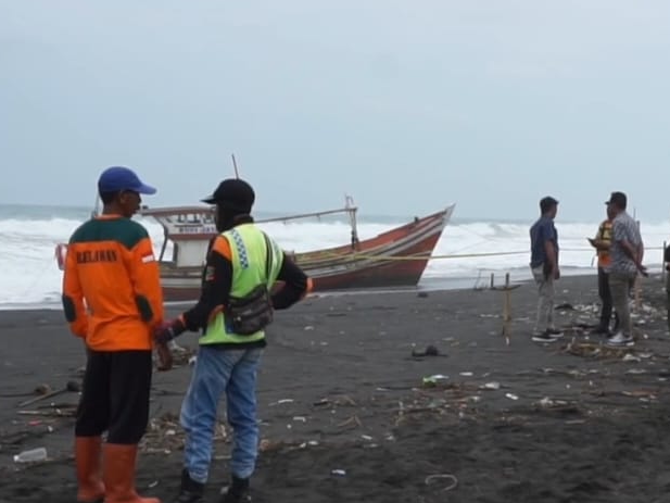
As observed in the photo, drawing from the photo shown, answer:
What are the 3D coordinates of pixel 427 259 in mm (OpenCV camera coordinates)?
(2249, 190, 25133)

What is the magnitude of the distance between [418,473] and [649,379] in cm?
415

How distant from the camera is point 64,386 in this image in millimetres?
10473

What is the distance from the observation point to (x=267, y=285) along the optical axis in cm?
569

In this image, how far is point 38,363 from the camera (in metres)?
12.3

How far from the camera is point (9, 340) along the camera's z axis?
14.7 meters

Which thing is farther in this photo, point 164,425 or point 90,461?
point 164,425

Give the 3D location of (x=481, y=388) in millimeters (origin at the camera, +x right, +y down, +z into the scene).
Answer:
(1359, 1267, 9549)

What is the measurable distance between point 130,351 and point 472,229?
54432 millimetres

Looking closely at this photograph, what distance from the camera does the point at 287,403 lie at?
29.9ft

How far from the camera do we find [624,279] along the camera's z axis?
11.8m

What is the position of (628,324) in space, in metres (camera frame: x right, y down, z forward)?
(3.52, 0.88, 12.23)

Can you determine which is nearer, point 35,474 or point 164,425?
point 35,474

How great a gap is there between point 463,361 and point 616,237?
2217mm

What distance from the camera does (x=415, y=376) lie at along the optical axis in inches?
413

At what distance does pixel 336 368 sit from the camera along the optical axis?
11293mm

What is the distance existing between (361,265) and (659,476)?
19923 mm

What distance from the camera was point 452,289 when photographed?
2513 cm

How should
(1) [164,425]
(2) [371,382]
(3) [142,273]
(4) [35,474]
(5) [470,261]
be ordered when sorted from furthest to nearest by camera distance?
(5) [470,261] > (2) [371,382] > (1) [164,425] > (4) [35,474] > (3) [142,273]

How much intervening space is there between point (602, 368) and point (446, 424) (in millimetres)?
3287

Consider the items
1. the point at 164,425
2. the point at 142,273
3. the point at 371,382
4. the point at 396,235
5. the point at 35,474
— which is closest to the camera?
the point at 142,273

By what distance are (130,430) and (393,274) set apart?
21.5 m

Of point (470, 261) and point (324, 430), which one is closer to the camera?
point (324, 430)
